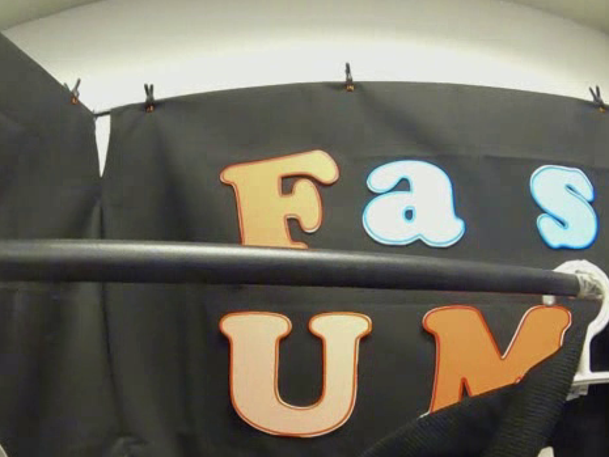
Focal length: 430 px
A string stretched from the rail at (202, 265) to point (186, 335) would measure 34.4 inches.
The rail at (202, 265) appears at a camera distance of 6.0 inches.
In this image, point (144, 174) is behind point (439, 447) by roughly 33.7 inches.
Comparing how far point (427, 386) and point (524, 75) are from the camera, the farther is point (524, 75).
